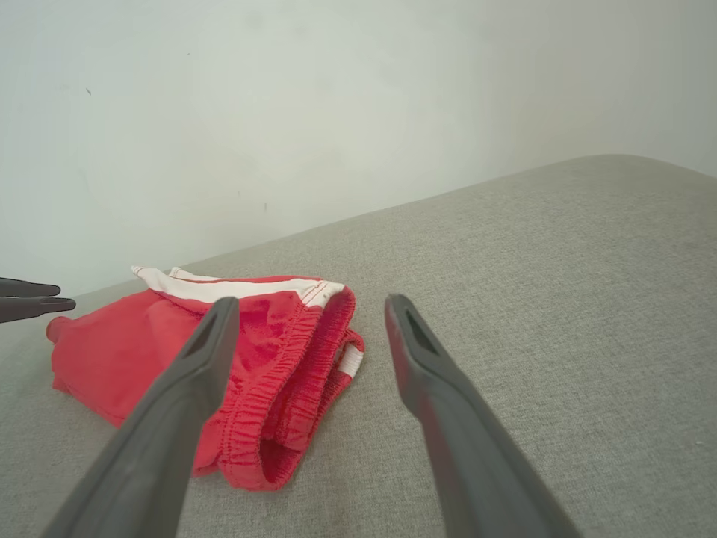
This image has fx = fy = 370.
Which one is less deep in the scene, the surface at (488, 154) or the surface at (632, 311)? The surface at (632, 311).
Which has the lower depth value, the surface at (285, 51) or the surface at (173, 480)? The surface at (173, 480).
Q: distance between the surface at (632, 311) and the surface at (488, 154) in inches? A rough figure will do. Roughly 17 inches.
What depth does the camera see the surface at (368, 162) at in inches? A rough figure will do. Roughly 23 inches.
how about the surface at (295, 143), is it farther than 40 inches from the camera No.
